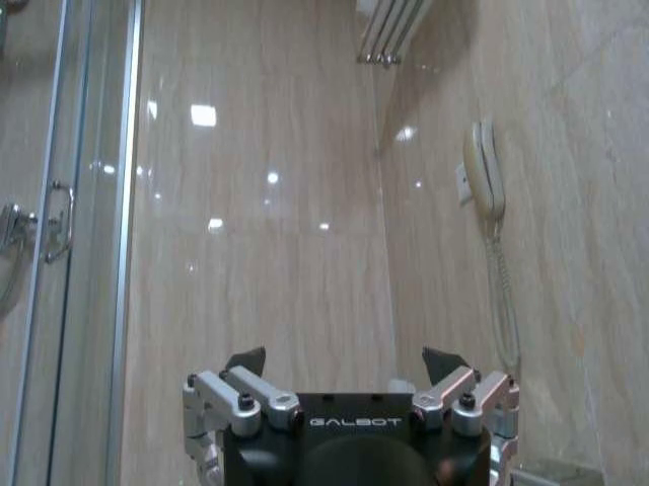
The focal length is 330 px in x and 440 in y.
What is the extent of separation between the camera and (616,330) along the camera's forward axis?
636 mm

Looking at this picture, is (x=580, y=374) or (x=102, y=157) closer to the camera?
(x=580, y=374)

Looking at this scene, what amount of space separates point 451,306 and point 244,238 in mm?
843

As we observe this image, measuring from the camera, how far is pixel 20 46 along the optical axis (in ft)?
4.236

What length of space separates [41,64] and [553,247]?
182.2 cm

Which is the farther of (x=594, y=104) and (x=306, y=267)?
(x=306, y=267)

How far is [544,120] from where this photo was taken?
78.5cm

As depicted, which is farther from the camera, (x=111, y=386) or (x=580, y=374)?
(x=111, y=386)

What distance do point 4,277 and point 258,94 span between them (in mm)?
1081

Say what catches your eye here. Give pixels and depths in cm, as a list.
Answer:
- wall phone [485, 172]: 91.0 cm

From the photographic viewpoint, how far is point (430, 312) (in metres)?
1.227

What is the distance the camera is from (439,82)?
3.894ft

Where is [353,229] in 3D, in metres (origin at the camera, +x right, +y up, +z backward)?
(0.113, 0.060, -1.558)

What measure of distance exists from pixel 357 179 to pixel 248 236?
0.561 meters

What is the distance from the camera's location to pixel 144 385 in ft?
3.915

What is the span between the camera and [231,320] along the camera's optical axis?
1326 mm

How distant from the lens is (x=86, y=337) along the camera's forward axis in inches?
45.94

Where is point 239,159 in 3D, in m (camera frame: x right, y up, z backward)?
(-0.396, 0.289, -1.467)
